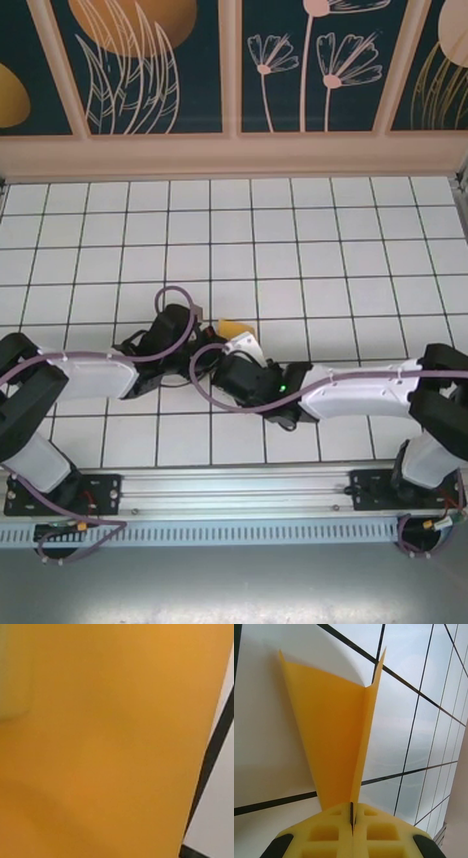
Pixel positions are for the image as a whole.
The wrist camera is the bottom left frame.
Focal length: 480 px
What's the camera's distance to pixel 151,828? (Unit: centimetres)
13.0 cm

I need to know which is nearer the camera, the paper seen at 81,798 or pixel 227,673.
The paper seen at 81,798

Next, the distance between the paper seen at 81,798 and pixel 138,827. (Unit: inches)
0.7 in

